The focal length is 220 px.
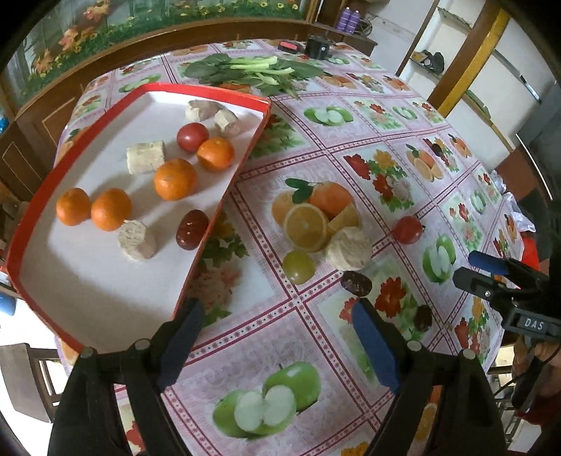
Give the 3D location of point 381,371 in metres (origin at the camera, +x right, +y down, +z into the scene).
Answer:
(0.044, 0.054, 0.070)

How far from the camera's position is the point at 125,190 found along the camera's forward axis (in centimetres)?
16.1

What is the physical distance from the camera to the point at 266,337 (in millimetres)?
146

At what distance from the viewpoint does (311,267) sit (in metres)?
0.157

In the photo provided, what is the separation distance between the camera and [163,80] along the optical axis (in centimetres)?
25.9

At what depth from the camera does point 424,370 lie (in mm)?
54

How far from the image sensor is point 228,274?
16.0 cm

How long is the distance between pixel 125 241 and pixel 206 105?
0.588 feet

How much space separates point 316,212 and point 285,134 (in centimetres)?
10.8

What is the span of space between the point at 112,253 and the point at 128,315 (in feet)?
0.173

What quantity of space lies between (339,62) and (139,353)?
65.6cm

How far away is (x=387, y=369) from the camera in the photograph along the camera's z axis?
0.066 meters

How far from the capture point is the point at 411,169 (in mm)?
257

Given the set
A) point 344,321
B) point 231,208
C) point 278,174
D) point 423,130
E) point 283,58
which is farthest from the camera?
point 283,58

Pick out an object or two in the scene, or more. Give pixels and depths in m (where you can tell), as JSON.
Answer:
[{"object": "dark date", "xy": [191, 230], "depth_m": 0.143}, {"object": "red-rimmed white tray", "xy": [228, 192]}, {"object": "green grape", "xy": [299, 266], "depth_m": 0.154}, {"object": "red tomato", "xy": [406, 230], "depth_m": 0.183}]

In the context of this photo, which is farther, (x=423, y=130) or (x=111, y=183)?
(x=423, y=130)

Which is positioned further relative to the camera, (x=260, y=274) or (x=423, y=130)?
(x=423, y=130)

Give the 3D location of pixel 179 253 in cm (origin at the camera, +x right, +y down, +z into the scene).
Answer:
(-7.4, 0.9, 15.1)
